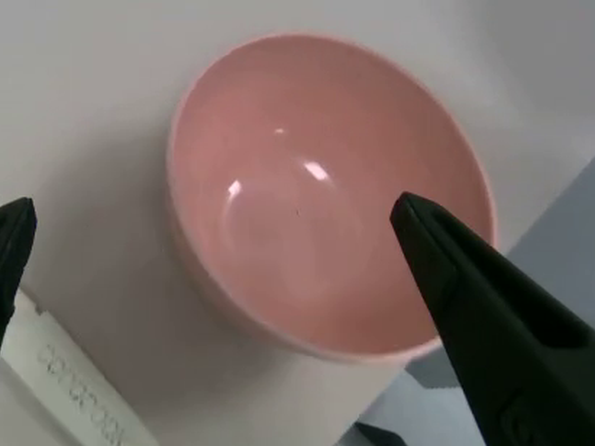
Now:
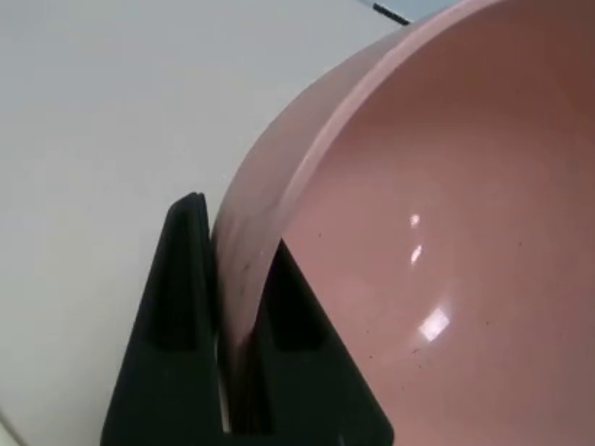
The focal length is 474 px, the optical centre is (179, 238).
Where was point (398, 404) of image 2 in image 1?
hidden
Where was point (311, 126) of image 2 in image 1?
moved
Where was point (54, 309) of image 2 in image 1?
[42, 131]
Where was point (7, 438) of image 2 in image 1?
out of view
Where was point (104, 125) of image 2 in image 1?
out of view
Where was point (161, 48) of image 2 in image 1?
out of view
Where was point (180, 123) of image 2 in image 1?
out of view
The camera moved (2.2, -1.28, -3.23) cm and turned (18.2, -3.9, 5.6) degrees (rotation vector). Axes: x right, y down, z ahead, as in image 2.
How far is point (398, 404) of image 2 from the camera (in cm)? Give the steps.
In image 1: hidden, so can't triangulate
Depth by eye ~ 16.1 cm
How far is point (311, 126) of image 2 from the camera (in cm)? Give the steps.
In image 1: it moved, so can't triangulate
Depth by eye ~ 8.5 cm
